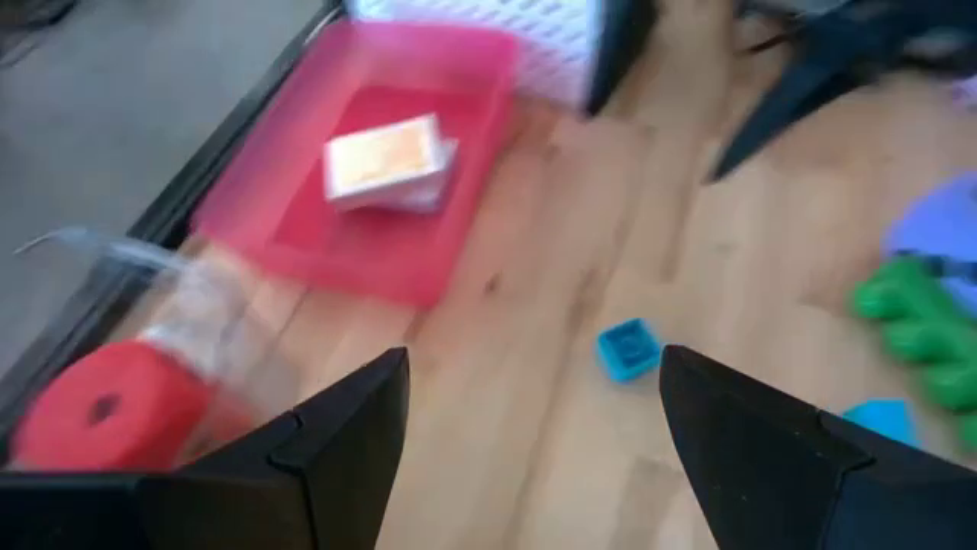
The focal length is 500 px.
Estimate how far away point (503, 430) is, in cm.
32.5
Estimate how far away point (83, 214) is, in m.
1.720
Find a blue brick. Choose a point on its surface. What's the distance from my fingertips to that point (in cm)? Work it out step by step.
Where the fingertips would meet: at (538, 365), depth: about 11.0 cm
Blue brick: at (629, 350), depth: about 32.3 cm
Ahead = object depth - fingertip depth = 32.3 - 11.0 = 21.3 cm
Right of the fingertips: about 7.9 cm
Down from the fingertips: about 2.8 cm
Total distance = sqrt(ahead^2 + right^2 + down^2) = sqrt(21.3^2 + 7.9^2 + 2.8^2) = 22.9 cm
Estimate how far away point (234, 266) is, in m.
0.413
